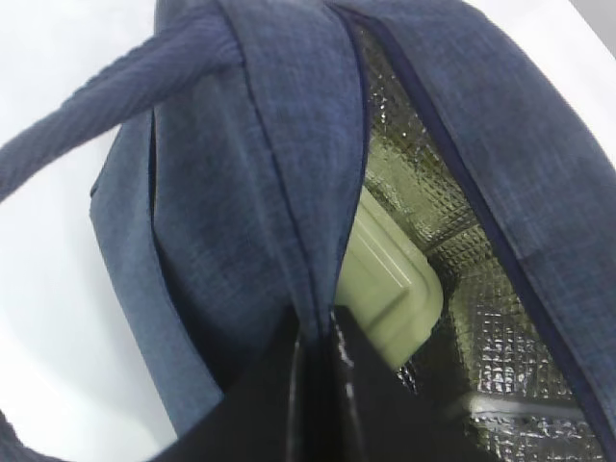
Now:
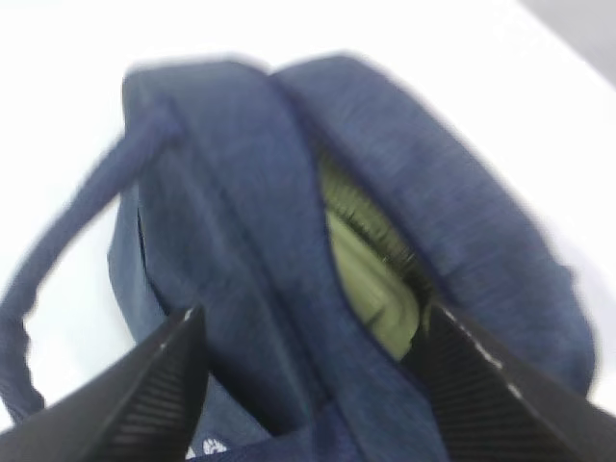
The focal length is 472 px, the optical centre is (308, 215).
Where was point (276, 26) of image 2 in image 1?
out of view
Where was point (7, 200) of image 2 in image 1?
out of view
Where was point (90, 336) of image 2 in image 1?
[58, 269]
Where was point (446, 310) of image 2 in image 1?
on the gripper
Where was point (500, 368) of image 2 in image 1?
on the gripper
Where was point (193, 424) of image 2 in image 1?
on the gripper
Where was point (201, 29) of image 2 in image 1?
out of view
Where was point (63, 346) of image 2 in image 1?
[23, 275]
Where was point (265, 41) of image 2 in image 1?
out of view
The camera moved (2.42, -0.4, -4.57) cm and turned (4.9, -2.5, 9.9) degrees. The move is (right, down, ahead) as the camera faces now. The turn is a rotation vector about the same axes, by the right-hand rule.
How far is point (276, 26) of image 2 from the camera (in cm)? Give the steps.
Match in image 1: out of view, so can't triangulate
Depth ≈ 52.2 cm
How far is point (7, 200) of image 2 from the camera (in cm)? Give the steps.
Match in image 1: out of view, so can't triangulate
Depth ≈ 35.0 cm
